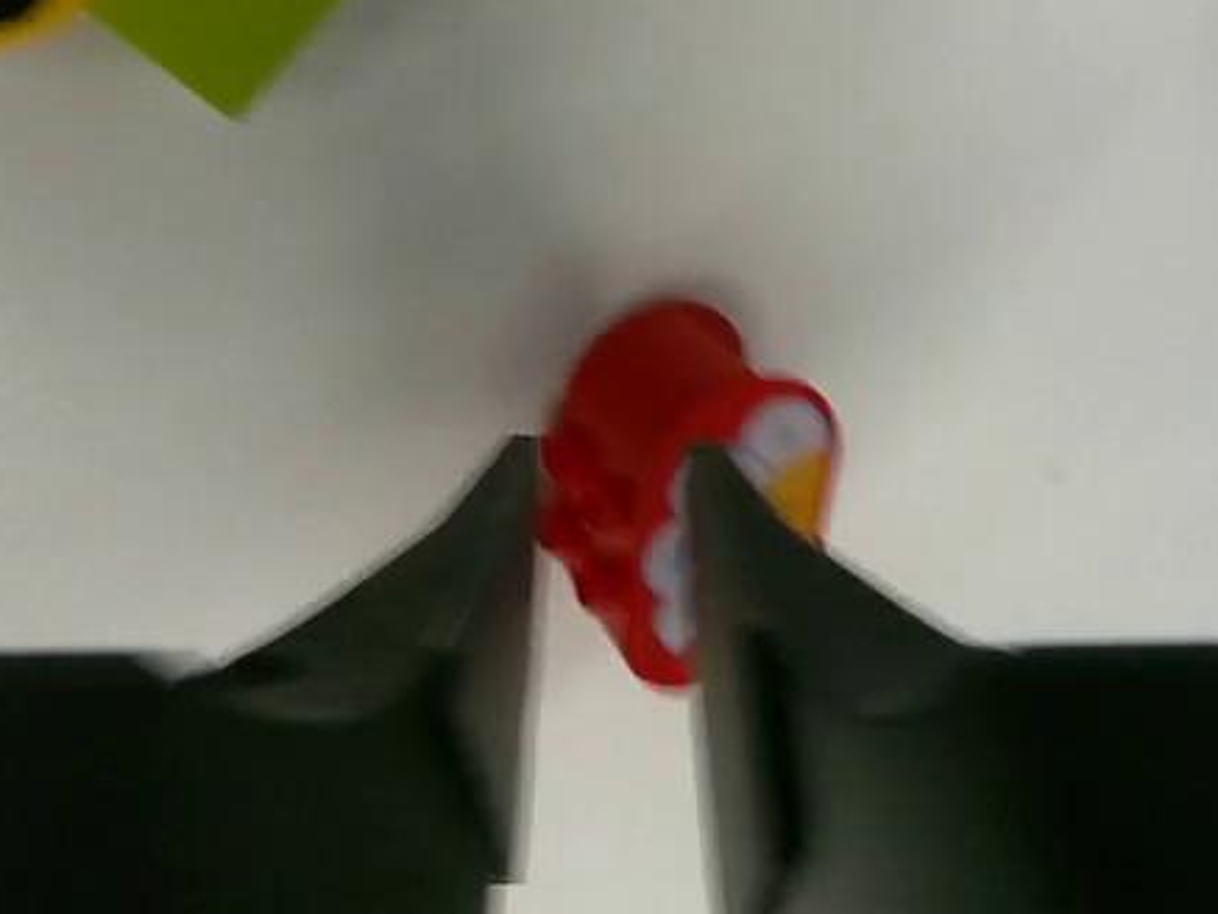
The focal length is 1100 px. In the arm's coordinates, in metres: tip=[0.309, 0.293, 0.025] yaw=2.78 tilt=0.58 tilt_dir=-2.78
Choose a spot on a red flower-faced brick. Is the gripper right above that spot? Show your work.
Red flower-faced brick: at (678, 388)
Going straight down, the gripper lands at: (488, 320)
Gap right in the picture ~ 0.022 m
Gap up in the picture ~ -0.005 m
Picture right, in the arm's axes = (cos(yaw), sin(yaw)) = (cos(2.78), sin(2.78)) = (-0.935, 0.354)
Picture up, in the arm's axes = (-sin(yaw), cos(yaw)) = (-0.354, -0.935)
Move = gap right * picture right + gap up * picture up = 0.022 * (-0.935, 0.354) + (-0.005) * (-0.354, -0.935) = (-0.019, 0.012) m
New position = tip + move = (0.309, 0.293) + (-0.019, 0.012) = (0.290, 0.305) m
Length of the move = sqrt((-0.019)**2 + 0.012**2) = 0.022 m
Lined up (within 0.02 m)? 0.022 >= 0.02, so no
